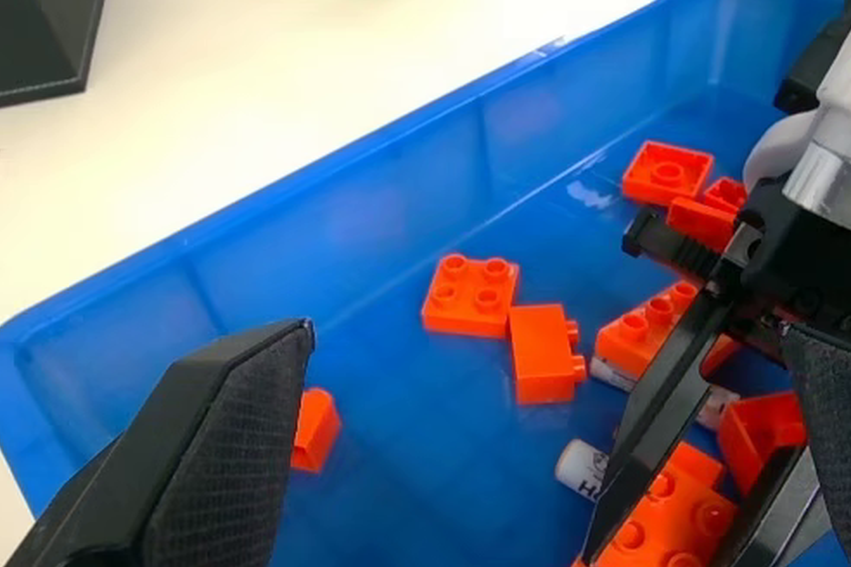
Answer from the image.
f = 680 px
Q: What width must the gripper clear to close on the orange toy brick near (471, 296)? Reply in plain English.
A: Around 29 mm across.
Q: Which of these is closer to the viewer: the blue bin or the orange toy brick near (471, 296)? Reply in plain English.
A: The blue bin sits closer.
